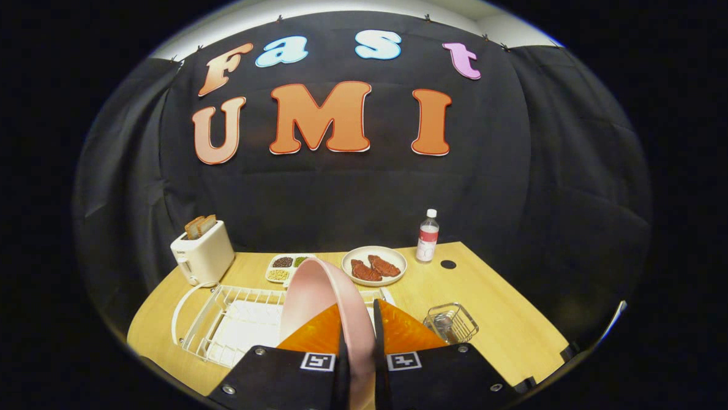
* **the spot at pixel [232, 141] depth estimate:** 0.59 m.
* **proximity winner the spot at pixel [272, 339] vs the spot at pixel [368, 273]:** The spot at pixel [272, 339].
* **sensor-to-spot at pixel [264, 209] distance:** 0.68 m.
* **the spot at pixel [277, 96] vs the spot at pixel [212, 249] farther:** The spot at pixel [277, 96].
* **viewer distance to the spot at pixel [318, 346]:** 0.07 m.
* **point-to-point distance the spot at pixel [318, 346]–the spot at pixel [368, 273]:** 0.49 m.
